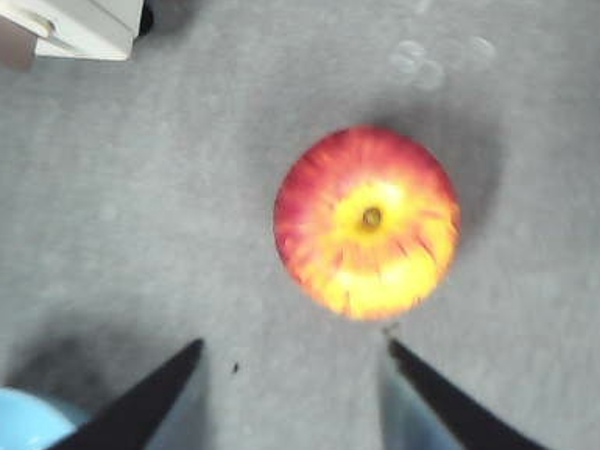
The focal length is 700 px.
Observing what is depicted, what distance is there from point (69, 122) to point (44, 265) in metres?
0.076

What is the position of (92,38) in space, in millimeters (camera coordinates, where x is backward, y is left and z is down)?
(-299, 88, -80)

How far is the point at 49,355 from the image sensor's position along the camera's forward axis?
1.167 feet

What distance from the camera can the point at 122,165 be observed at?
1.169 ft

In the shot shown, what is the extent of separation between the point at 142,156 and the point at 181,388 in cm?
26.3

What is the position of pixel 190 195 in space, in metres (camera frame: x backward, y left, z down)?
(-0.344, 0.054, -0.015)

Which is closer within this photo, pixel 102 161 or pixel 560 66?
pixel 560 66

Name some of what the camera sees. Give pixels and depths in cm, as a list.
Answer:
- apple [368, 221]: 26.0 cm

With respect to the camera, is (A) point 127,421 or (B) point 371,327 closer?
(A) point 127,421

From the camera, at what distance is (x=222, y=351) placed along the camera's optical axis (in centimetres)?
33.2

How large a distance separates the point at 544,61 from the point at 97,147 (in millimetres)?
220

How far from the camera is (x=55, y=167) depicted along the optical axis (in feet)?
1.202

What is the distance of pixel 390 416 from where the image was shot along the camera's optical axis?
119 mm

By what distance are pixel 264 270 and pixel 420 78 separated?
0.374 feet

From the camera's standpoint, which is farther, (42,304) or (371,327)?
(42,304)

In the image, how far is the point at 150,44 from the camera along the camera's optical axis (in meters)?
0.359

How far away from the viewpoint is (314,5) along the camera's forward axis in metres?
0.338

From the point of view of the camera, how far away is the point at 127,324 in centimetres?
34.6
